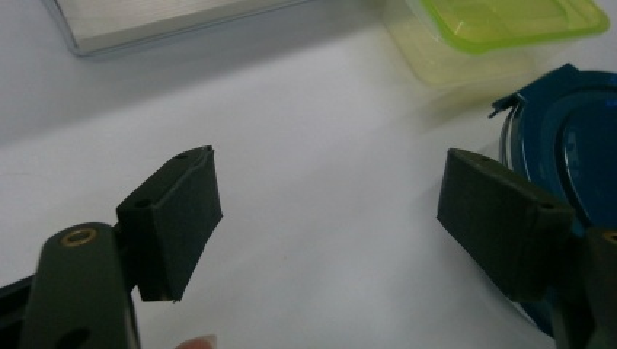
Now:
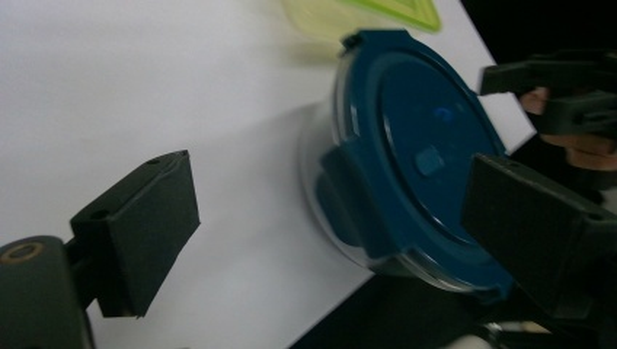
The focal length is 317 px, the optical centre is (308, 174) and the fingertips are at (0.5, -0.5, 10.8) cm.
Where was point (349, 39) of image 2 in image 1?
[502, 101]
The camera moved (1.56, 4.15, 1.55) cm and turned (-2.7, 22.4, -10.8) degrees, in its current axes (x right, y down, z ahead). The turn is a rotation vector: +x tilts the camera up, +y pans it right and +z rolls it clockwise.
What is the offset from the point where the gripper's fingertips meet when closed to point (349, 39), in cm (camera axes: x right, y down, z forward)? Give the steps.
In image 1: (502, 101)
Lens distortion: small
Corrected for the turn = (502, 101) rotated by (2.7, -22.4, 10.8) degrees = (370, 119)
Shift in y = 119 - 39 = 80 px
Pixels from centre = 119 - 174 = -55 px
Depth = (focal length · move down - pixels from centre · move ahead) / shift = (317 · 4.15 - (-55) · 1.55) / 80 = (1315.55 - (-85.25)) / 80 = 1400.8 / 80 = 17.5 cm
Right of the camera = (x - centre x) · depth / focal length = (349 - 308) · 17.5 / 317 = 2.3 cm
Down from the camera = (y - centre y) · depth / focal length = (39 - 174) · 17.5 / 317 = -7.5 cm
Offset = (right, down, depth) - fingertips = (2.3, -7.5, 17.5) - (0.5, -0.5, 10.8) = (1.8, -7.0, 6.7) cm
Would the fingertips close on that exact spot? no
